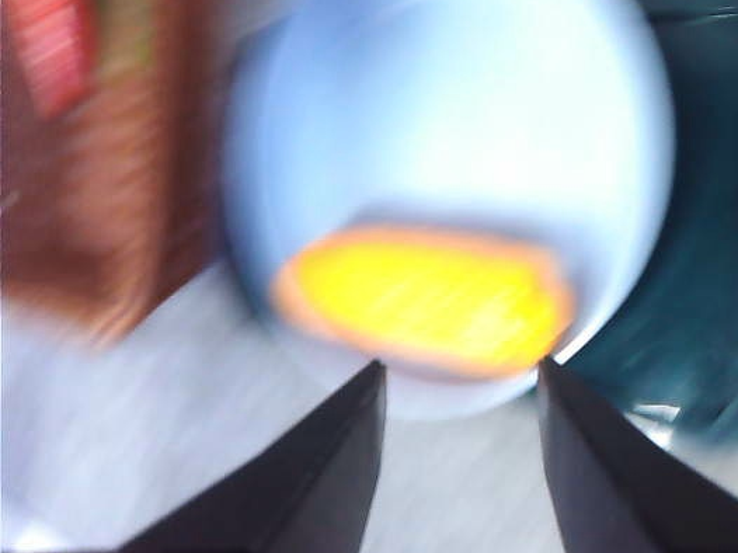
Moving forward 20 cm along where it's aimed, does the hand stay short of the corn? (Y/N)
N.

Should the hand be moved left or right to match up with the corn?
Left.

